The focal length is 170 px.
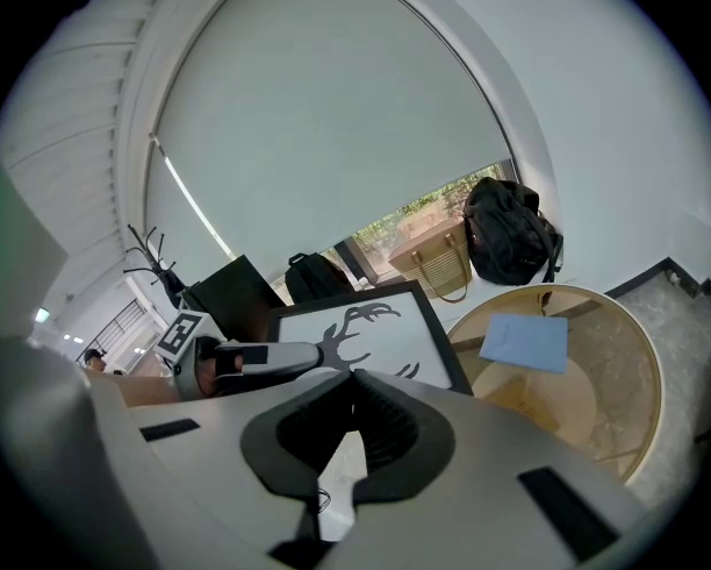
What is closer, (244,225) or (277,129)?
(277,129)

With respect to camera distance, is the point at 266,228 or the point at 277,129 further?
the point at 266,228

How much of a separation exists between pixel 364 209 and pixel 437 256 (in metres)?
0.404

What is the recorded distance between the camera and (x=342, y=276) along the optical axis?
1018 mm

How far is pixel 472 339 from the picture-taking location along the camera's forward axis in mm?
472

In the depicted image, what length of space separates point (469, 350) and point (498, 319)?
13.0cm

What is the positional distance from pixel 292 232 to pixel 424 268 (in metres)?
0.760

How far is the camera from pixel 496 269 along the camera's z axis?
1.662 ft

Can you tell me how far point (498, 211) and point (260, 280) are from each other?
1.129 m

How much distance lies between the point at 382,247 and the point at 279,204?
0.705 metres

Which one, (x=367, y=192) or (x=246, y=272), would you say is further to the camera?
(x=246, y=272)

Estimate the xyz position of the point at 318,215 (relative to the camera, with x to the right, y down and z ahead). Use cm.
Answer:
(-19.3, -36.7, 88.3)

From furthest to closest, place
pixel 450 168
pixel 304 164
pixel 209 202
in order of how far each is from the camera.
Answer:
pixel 209 202
pixel 304 164
pixel 450 168

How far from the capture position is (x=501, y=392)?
0.433 m

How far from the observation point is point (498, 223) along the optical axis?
42.2 centimetres

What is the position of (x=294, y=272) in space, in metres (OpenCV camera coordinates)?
(-0.349, -0.070, 0.970)

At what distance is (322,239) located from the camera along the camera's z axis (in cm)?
95.9

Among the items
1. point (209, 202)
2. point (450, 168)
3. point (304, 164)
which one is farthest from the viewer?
point (209, 202)

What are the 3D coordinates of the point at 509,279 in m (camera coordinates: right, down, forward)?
(0.575, -0.020, 0.535)

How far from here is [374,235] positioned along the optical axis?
1.125m

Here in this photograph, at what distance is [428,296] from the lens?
0.801 m

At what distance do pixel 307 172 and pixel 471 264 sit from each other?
0.913 meters

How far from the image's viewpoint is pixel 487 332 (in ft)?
1.427
